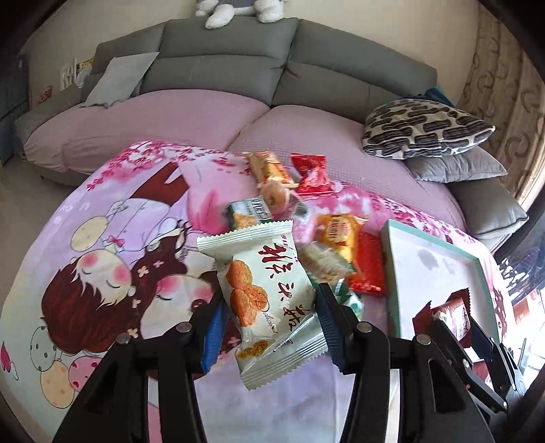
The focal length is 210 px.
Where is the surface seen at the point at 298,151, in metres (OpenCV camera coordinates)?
(0.062, -0.192, 0.456)

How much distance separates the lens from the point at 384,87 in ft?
2.295

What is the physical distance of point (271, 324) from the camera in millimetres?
102

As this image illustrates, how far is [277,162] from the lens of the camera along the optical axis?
1.122 ft

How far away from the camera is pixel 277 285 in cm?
11.2

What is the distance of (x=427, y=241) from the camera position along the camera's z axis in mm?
311

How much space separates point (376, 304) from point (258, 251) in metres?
0.201

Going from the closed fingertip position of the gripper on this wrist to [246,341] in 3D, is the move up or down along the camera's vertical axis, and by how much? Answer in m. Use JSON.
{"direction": "down", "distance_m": 0.019}

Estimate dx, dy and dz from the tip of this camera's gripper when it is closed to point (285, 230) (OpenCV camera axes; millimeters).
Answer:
(9, -38, 4)

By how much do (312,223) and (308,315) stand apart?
0.544 feet

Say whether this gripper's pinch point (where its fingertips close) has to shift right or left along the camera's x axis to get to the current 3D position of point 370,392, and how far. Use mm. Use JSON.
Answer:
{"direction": "right", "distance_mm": 29}

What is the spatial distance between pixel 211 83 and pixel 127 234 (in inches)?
34.76

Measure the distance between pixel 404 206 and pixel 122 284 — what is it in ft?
1.703

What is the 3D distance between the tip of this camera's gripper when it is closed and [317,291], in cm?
3.2

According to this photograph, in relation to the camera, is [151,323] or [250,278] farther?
[151,323]

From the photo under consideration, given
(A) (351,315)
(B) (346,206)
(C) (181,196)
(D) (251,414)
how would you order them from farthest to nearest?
(B) (346,206), (C) (181,196), (D) (251,414), (A) (351,315)

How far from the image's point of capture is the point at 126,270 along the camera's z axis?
0.674ft

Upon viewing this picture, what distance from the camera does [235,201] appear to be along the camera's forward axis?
0.281m

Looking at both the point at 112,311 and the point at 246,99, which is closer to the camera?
the point at 112,311

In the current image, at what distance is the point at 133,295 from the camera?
19.2cm

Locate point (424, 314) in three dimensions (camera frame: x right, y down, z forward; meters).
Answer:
(0.121, 0.063, 0.124)

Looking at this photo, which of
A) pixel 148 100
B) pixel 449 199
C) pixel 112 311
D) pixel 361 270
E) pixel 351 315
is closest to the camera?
pixel 351 315

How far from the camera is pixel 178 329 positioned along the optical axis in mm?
72

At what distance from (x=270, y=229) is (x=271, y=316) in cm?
5.3

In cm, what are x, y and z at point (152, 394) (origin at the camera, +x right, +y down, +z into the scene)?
(-11.2, 15.1, 13.0)

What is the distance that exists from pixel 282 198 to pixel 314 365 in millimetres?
220

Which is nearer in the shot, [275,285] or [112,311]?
[275,285]
